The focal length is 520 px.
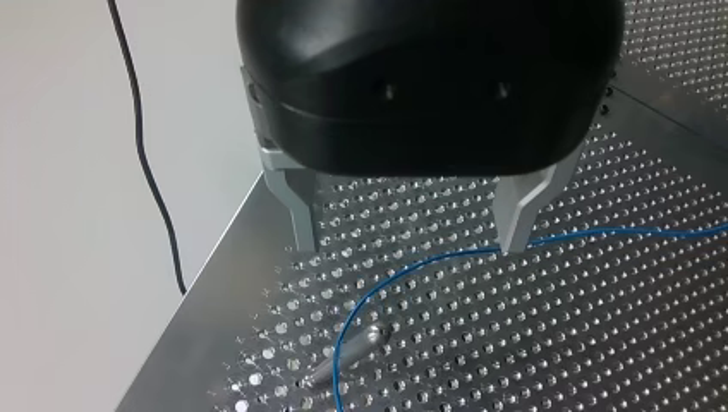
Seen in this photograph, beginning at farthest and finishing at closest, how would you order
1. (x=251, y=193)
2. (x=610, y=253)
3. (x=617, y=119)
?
(x=617, y=119) > (x=610, y=253) > (x=251, y=193)

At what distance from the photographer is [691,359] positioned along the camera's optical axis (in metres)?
0.487

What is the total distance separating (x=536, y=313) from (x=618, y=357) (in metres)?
0.085

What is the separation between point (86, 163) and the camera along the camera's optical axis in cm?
100.4

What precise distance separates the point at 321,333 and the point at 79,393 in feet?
2.246

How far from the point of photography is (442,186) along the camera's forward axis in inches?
19.03

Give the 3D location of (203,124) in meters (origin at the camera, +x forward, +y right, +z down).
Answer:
(1.029, -0.328, -0.193)

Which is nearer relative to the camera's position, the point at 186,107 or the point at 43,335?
the point at 43,335

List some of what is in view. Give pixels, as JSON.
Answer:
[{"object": "post", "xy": [347, 352]}]

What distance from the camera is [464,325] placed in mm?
435

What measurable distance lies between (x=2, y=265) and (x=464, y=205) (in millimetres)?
822

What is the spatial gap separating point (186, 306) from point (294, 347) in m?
0.084

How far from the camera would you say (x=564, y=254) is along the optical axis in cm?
49.3

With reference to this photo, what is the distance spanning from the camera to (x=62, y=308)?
0.903 metres

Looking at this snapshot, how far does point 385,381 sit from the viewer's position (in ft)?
1.306

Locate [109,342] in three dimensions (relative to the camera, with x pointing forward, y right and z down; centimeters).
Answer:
(91.4, -45.5, 21.0)

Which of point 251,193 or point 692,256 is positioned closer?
point 251,193

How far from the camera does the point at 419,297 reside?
0.435 m
